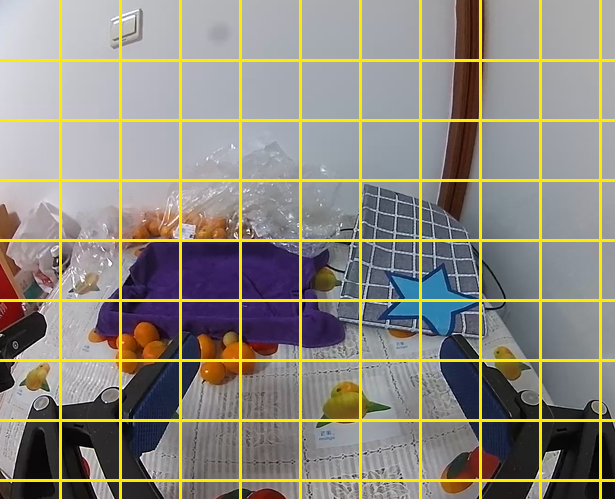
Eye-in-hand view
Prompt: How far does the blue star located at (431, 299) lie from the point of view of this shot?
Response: The blue star located at (431, 299) is at a depth of 42.0 cm.

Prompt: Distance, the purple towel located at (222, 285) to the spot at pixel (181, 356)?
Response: The actual distance between the purple towel located at (222, 285) and the spot at pixel (181, 356) is close to 40.3 cm.

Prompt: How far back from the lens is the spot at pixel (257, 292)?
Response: The spot at pixel (257, 292) has a depth from the camera of 46.1 cm.

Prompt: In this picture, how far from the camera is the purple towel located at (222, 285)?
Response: The range from the camera to the purple towel located at (222, 285) is 48.2 cm.

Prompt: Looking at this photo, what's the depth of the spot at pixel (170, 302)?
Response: Relative to the camera, the spot at pixel (170, 302) sits at a depth of 44.0 cm.

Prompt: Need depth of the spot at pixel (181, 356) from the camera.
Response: The depth of the spot at pixel (181, 356) is 9.3 cm.

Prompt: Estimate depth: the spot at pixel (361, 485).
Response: In camera coordinates, the spot at pixel (361, 485) has a depth of 21.6 cm.

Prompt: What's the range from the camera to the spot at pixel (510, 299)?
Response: In camera coordinates, the spot at pixel (510, 299) has a depth of 48.4 cm.

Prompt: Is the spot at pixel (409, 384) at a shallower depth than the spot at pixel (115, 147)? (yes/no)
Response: Yes.

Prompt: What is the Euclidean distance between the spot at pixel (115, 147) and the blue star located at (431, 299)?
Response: From the spot at pixel (115, 147) to the blue star located at (431, 299) it is 79.1 cm.

